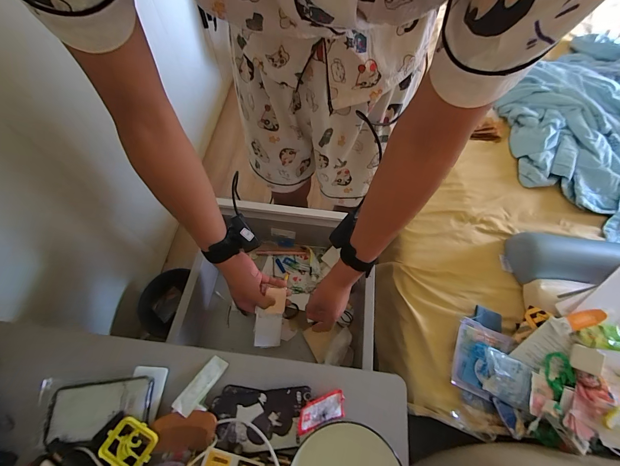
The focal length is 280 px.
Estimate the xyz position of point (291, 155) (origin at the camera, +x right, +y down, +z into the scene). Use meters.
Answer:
(-0.045, -0.186, 0.677)

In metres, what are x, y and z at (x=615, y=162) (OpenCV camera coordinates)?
(0.896, -0.206, 0.827)

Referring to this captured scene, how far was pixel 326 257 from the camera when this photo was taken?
699 mm

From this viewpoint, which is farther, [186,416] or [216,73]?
[216,73]

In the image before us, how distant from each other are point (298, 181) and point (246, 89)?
0.900 feet

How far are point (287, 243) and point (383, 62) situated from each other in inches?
17.22

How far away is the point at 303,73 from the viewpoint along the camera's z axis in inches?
18.42

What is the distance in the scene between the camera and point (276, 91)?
20.67 inches

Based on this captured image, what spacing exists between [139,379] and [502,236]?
0.91 m

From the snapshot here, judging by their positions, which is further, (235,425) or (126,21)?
(235,425)

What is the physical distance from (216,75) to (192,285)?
1467 mm

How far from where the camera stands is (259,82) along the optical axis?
0.53 metres

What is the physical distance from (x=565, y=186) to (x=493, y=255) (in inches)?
12.70

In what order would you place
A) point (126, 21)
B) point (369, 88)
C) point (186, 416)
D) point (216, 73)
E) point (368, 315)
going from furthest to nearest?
1. point (216, 73)
2. point (368, 315)
3. point (369, 88)
4. point (186, 416)
5. point (126, 21)

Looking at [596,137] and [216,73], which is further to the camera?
[216,73]

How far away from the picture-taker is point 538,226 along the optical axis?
81.0 centimetres

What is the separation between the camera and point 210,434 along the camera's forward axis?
0.40 meters

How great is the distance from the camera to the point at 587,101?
89.3cm

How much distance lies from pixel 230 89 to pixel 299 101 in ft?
4.63

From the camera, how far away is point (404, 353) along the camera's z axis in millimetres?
700

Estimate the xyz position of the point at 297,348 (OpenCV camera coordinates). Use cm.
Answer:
(-2.7, 24.9, 60.8)

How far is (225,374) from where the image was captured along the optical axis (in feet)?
1.50

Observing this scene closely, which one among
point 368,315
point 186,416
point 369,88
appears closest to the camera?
point 186,416
